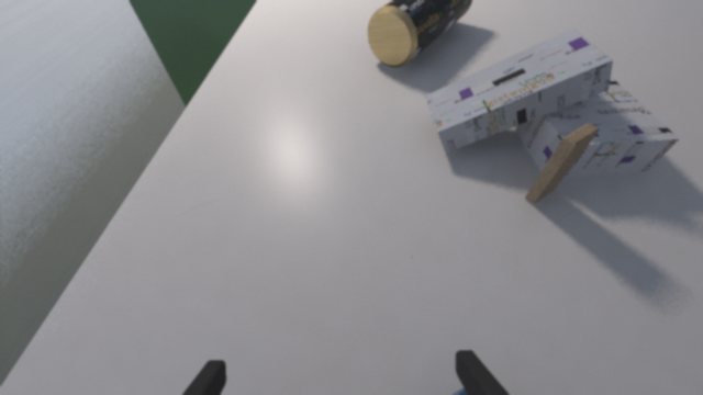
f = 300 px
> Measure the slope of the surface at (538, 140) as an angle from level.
About 90 deg
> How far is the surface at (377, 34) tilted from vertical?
About 0 deg
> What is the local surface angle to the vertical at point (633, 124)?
About 90 deg
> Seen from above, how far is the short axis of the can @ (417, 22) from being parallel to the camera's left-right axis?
About 39 deg
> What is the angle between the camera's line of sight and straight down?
About 39 deg
